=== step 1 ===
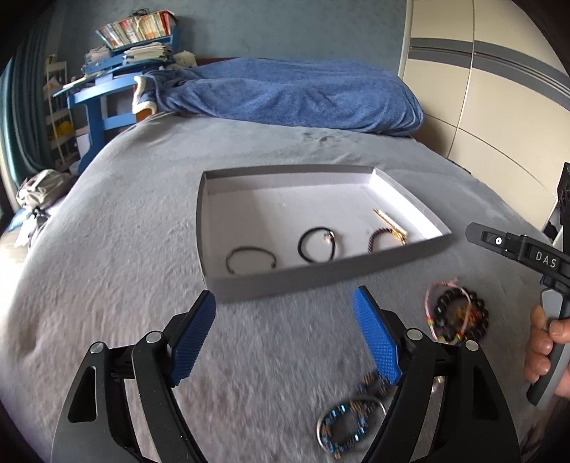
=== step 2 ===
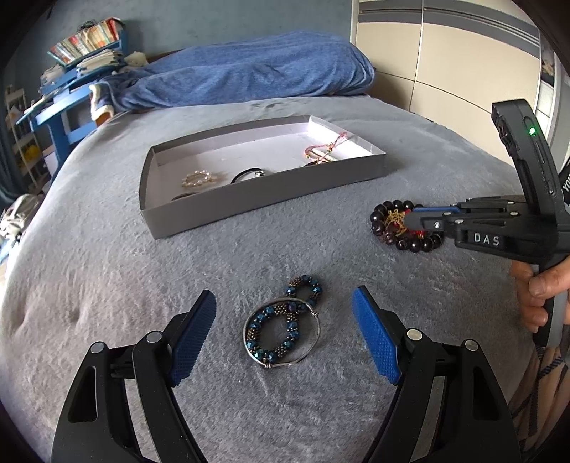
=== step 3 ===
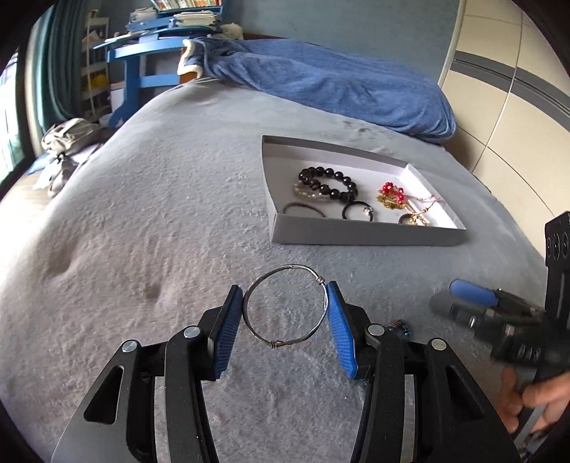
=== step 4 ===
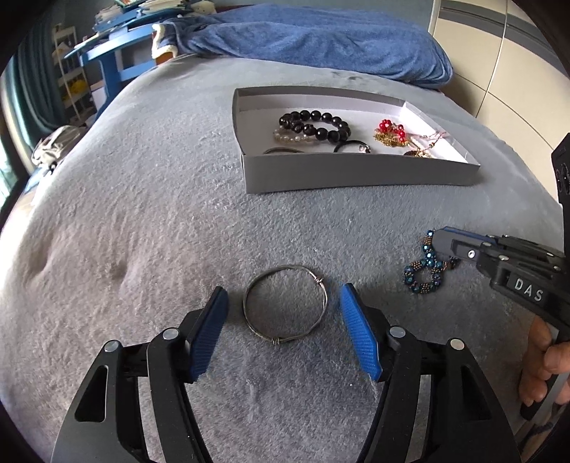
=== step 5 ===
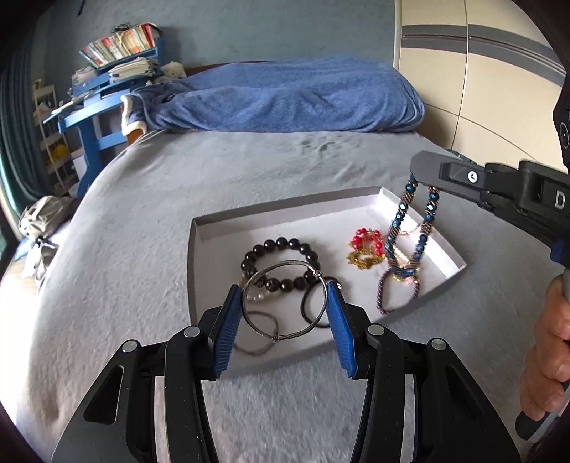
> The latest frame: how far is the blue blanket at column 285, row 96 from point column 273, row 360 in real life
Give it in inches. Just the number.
35.9
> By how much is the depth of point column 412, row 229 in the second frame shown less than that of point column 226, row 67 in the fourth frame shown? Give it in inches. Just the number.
12.8
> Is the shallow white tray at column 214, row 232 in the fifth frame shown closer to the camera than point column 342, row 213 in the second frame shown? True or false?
false
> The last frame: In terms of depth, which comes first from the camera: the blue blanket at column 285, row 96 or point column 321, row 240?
point column 321, row 240
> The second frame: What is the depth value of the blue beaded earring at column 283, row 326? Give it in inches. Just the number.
5.2
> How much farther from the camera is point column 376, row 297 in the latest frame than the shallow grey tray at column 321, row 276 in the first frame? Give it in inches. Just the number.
1.3
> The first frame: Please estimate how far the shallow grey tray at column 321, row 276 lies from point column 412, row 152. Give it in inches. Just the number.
31.6
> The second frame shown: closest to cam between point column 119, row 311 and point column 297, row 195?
point column 119, row 311
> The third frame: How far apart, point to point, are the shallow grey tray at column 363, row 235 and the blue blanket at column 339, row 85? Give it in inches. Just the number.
35.0
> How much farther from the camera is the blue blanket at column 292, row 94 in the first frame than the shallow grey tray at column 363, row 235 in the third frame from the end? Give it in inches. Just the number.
23.3
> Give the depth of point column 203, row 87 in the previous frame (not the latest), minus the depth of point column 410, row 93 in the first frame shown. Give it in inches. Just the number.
-18.7
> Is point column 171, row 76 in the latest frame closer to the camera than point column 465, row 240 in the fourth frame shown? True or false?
false
